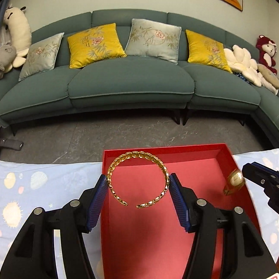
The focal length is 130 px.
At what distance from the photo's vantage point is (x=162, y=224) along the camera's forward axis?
174mm

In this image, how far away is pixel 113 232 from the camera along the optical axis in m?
0.16

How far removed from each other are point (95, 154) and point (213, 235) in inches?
29.81

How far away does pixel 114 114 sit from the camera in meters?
1.00

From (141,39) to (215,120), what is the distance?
2.953 feet

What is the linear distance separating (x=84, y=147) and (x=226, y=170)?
75.1 cm

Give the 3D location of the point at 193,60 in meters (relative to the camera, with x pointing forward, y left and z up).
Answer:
(0.866, -0.427, 0.638)

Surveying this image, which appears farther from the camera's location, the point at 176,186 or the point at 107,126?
the point at 107,126

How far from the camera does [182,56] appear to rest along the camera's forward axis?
911mm

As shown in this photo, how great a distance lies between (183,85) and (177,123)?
34.1cm

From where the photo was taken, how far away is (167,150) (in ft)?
0.74

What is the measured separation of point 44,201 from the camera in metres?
0.18

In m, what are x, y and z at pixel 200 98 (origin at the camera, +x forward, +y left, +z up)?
(0.696, -0.359, 0.246)

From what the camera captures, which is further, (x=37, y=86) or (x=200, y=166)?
(x=37, y=86)

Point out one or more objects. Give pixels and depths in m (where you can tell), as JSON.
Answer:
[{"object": "pale blue patterned cloth", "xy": [31, 193], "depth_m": 0.184}, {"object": "green sofa", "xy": [129, 85], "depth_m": 0.627}, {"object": "watch", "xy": [235, 181], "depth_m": 0.139}, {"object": "gold open cuff bracelet", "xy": [138, 155]}, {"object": "open red box", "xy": [160, 236], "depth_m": 0.160}]

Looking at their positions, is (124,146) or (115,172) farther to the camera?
(124,146)

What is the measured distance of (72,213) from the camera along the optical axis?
6.0 centimetres

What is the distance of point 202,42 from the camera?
32.11 inches
